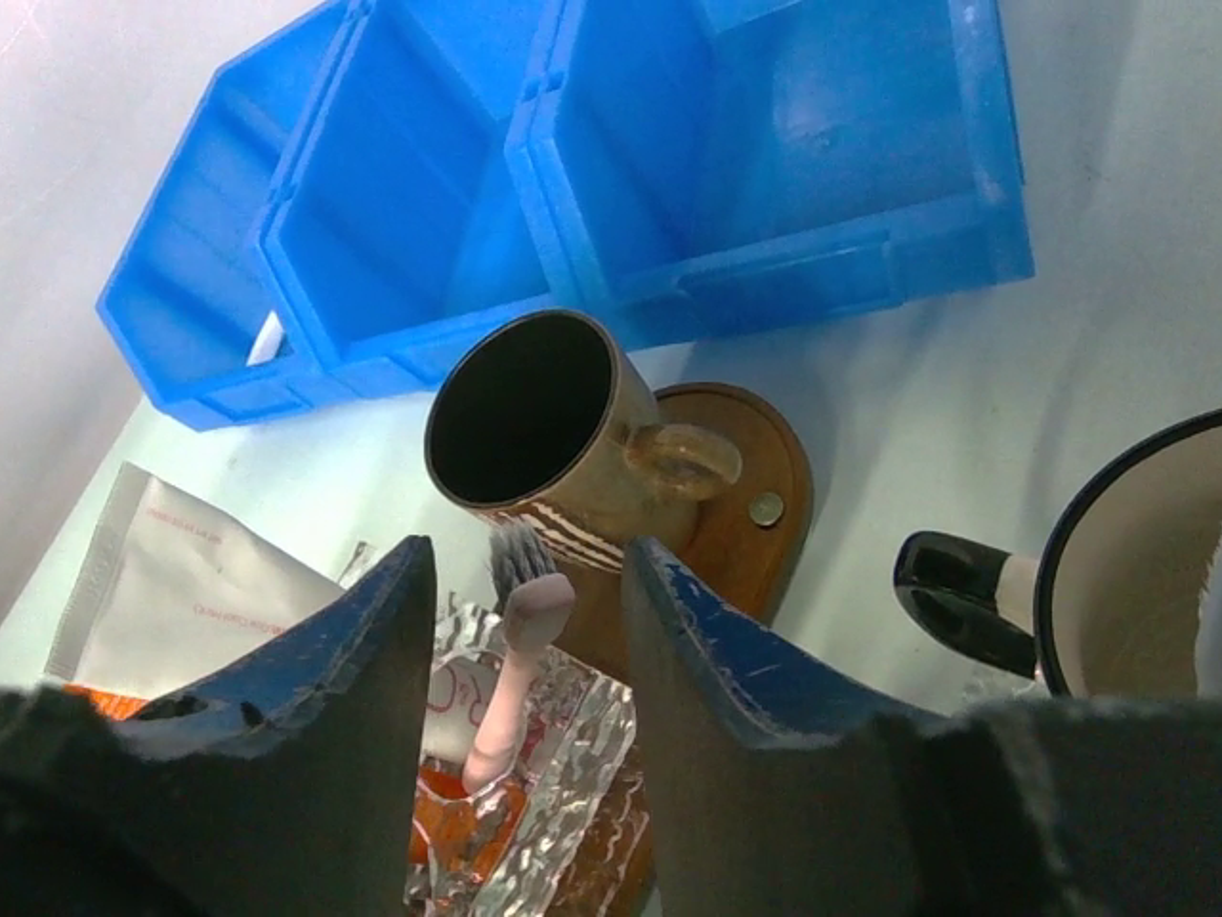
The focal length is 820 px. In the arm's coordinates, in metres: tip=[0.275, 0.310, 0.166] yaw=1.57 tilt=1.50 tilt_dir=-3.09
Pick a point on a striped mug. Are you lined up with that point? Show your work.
Striped mug: pixel (610, 478)
Spot straight below the gripper: (819, 746)
Error right in the picture ≈ -0.014 m
Error up in the picture ≈ 0.053 m
Picture right, in the arm's axes = (cos(yaw), sin(yaw)) = (cos(1.57), sin(1.57)) = (0.001, 1.000)
Picture up, in the arm's axes = (-sin(yaw), cos(yaw)) = (-1.000, 0.001)
Move = error right × picture right + error up × picture up = -0.014 × (0.001, 1.000) + 0.053 × (-1.000, 0.001) = (-0.053, -0.014) m
Goal = tip + move = (0.275, 0.310) + (-0.053, -0.014) = (0.222, 0.296) m
Length of the move = √((-0.053)² + (-0.014)²) = 0.055 m
Lined up (within 0.02 m)? 0.055 ≥ 0.02, so no
